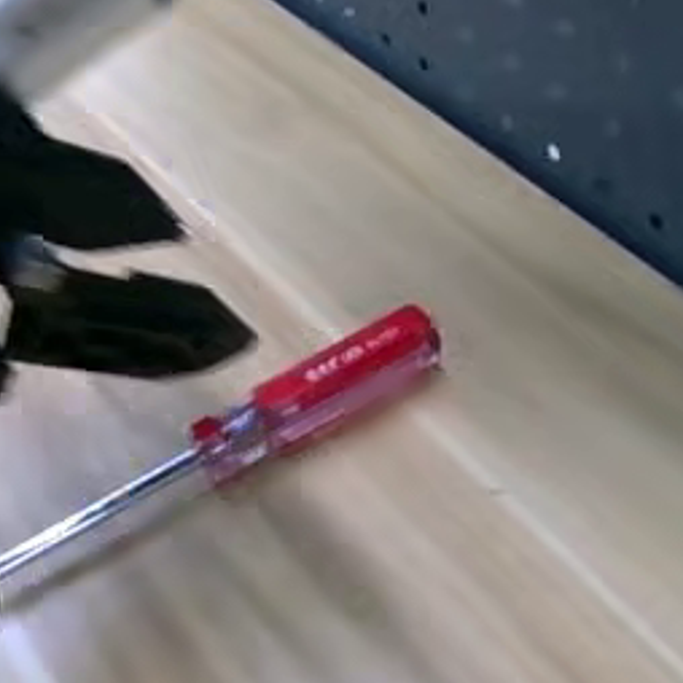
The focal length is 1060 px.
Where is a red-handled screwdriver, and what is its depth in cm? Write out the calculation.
Position in the image: (369, 367)
Edge pixels: (199, 420), (231, 479)
Apparent size = sqrt((231 - 199)**2 + (479 - 420)**2) = 67 px
True size ~ 2.1 cm
Distance from the camera = focal length * true size / apparent size = 1060 * 2.1 / 67 = 33.2 cm
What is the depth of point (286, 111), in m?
0.42
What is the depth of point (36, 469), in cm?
34.5
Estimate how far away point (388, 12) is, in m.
0.40
